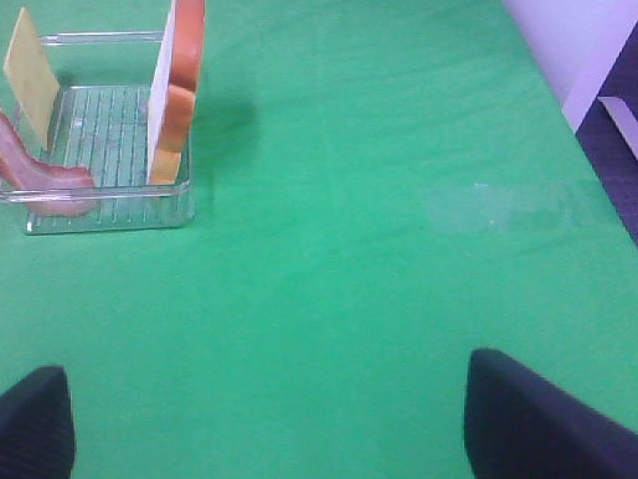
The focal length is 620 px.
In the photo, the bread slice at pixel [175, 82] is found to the left of the gripper.
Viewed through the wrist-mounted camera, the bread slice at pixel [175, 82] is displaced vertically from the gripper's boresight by 2.4 cm up.
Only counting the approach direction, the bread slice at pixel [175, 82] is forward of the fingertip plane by 31.1 cm.
